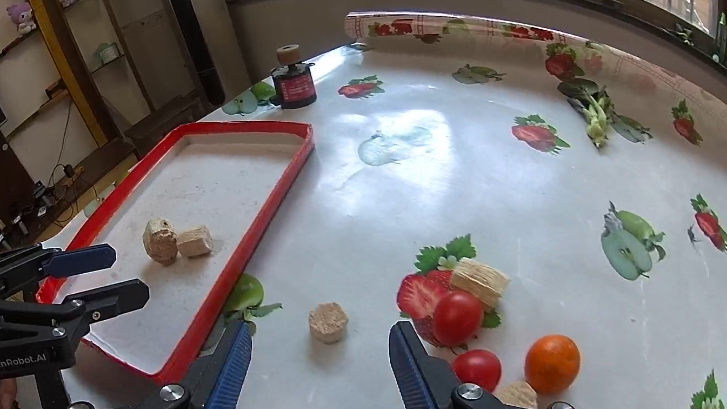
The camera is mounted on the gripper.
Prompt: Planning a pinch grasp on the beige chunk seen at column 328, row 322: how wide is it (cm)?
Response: 2.4 centimeters

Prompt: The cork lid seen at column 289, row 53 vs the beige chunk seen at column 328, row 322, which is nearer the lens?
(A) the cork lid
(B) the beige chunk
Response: (B) the beige chunk

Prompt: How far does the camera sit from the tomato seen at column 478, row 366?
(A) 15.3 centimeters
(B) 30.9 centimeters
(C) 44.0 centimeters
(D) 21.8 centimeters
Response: (A) 15.3 centimeters

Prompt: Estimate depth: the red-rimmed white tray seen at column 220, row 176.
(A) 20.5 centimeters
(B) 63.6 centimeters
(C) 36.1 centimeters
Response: (C) 36.1 centimeters

